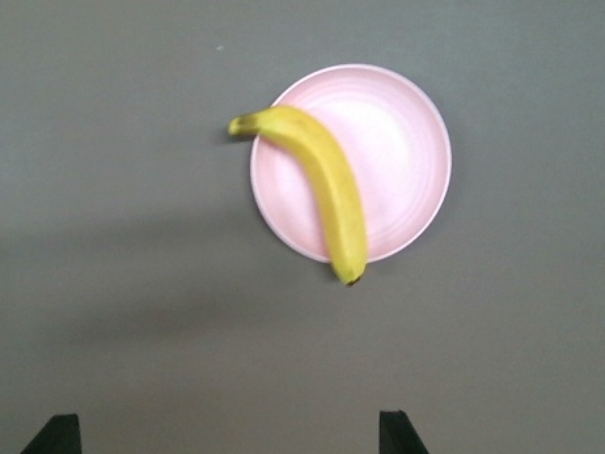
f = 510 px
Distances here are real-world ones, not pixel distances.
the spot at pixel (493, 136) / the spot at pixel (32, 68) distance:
47.8 centimetres
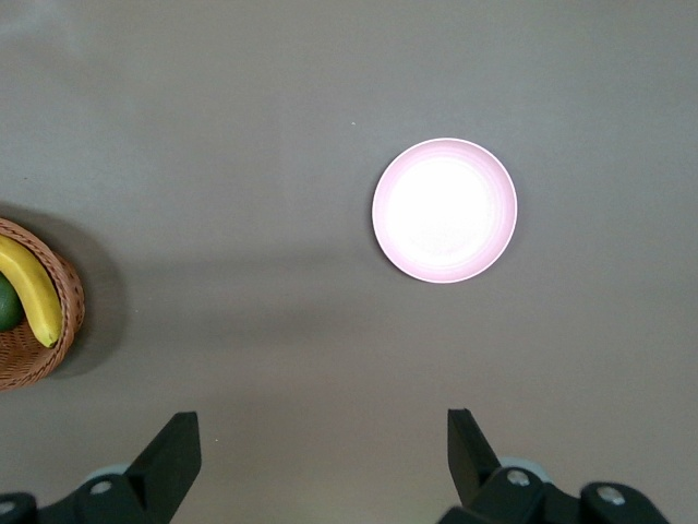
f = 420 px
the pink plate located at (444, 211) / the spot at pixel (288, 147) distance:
23.5 centimetres
